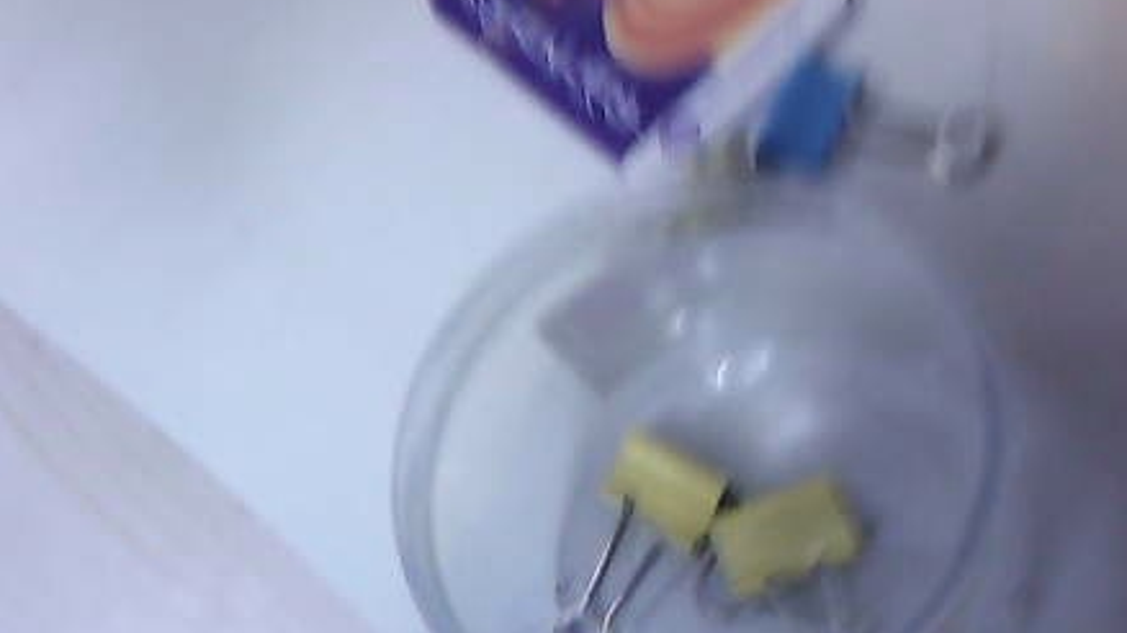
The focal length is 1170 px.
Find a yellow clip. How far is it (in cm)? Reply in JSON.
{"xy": [770, 541], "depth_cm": 22.6}
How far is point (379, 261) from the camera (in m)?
0.313
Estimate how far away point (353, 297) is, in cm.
31.2
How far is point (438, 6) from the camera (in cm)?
33.5
